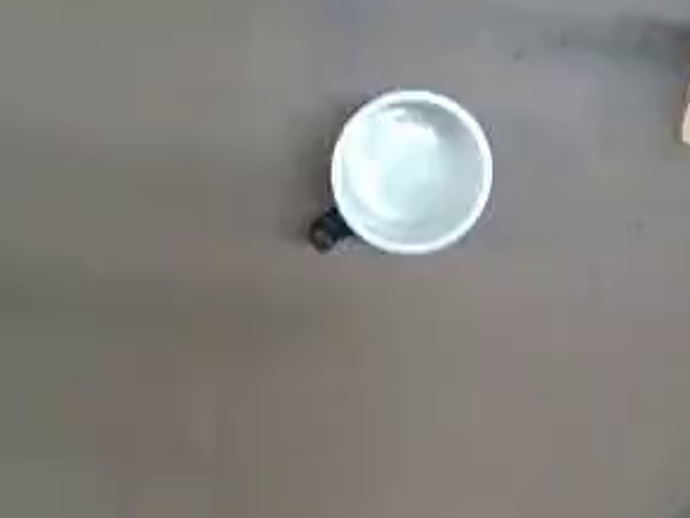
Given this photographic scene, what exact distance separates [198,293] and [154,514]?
0.17 metres

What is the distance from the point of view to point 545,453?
2.176 feet

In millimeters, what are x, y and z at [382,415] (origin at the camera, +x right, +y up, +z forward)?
(28, -114, 661)

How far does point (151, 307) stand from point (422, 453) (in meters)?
0.22

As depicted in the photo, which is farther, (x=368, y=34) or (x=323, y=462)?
(x=323, y=462)

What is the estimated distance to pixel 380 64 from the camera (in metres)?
0.62

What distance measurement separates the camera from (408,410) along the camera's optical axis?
66.0cm

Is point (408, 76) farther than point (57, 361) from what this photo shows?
No

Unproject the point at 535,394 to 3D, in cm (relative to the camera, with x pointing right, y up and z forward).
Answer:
(14.0, -9.9, 65.5)

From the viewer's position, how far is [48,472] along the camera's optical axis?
26.52 inches

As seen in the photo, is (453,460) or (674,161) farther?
(453,460)

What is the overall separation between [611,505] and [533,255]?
202 millimetres

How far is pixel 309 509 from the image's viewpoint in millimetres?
675

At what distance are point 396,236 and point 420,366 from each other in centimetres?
12.5

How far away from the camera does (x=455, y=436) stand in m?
0.66

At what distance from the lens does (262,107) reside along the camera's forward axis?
0.62m

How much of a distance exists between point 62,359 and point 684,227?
0.45 metres

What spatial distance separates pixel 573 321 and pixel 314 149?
0.22 m

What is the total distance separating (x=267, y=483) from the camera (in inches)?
26.45

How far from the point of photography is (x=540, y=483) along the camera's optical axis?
0.67 metres

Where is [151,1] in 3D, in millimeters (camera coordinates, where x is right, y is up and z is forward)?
(-126, 170, 615)
